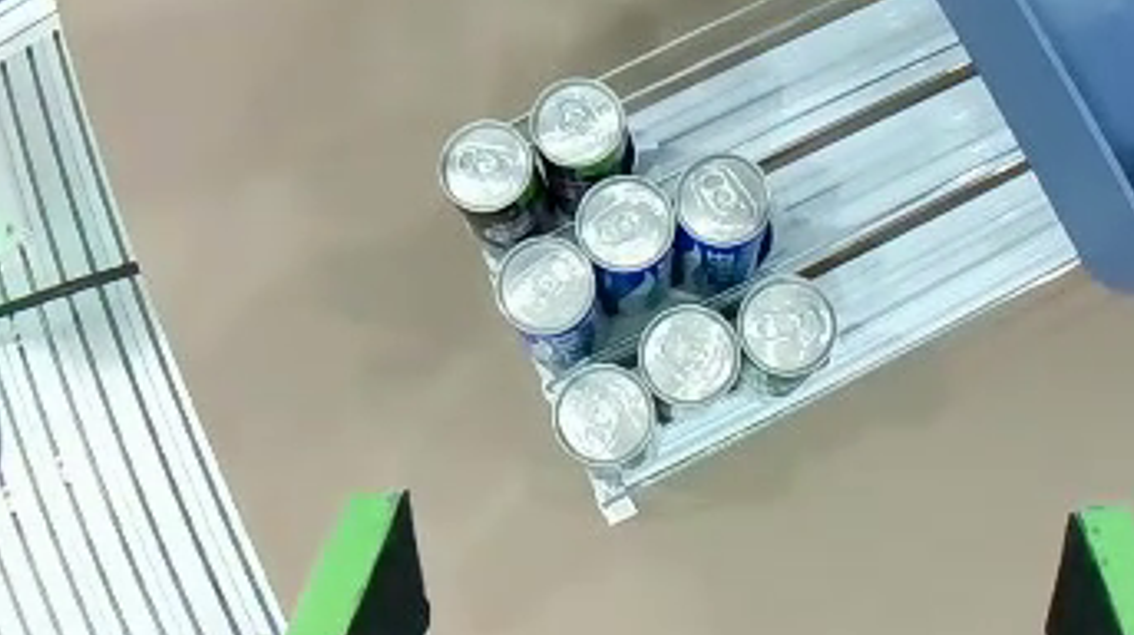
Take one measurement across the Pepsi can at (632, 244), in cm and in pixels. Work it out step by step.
Actual span ≈ 4.7 cm
Opposite edges: (580, 244), (672, 244)
Span in pixels = 672 − 580 = 92 px
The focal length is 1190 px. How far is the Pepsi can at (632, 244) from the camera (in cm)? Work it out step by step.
Distance from the camera = focal length × actual span / span in pixels = 1190 × 4.7 / 92 = 60.8 cm
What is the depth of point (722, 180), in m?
0.623
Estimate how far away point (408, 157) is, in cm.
77.0
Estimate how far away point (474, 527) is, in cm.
70.8
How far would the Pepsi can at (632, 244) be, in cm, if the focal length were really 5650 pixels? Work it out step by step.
Distance from the camera = focal length × actual span / span in pixels = 5650 × 4.7 / 92 = 288.6 cm
